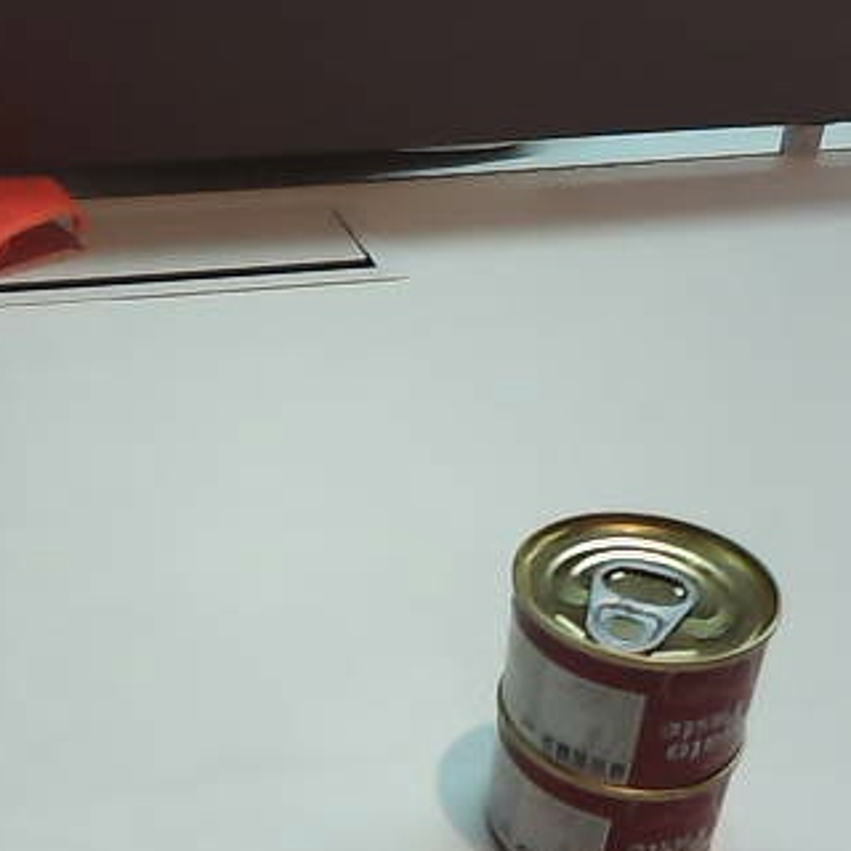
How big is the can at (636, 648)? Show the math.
True size ≈ 5.9 cm
Edge pixels: (616, 784), (657, 515)
Size in the image = √((657 − 616)² + (784 − 515)²) = 272 px
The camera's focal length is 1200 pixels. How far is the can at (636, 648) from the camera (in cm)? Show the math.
Depth = focal length × true size / size in the image = 1200 × 5.9 / 272 = 26.0 cm
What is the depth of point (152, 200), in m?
0.70
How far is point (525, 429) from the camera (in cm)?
47.1
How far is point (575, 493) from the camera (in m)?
0.43
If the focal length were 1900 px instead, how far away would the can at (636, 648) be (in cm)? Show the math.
Depth = focal length × true size / size in the image = 1900 × 5.9 / 272 = 41.2 cm
